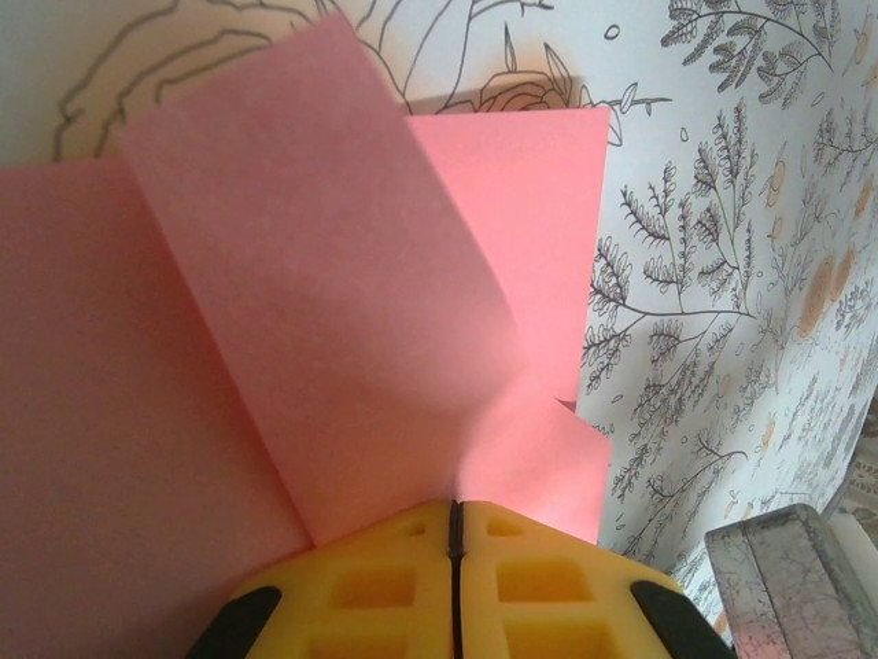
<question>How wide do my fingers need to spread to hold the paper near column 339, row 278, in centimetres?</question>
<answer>Around 3.6 cm</answer>
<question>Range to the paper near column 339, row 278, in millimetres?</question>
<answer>Around 62 mm</answer>
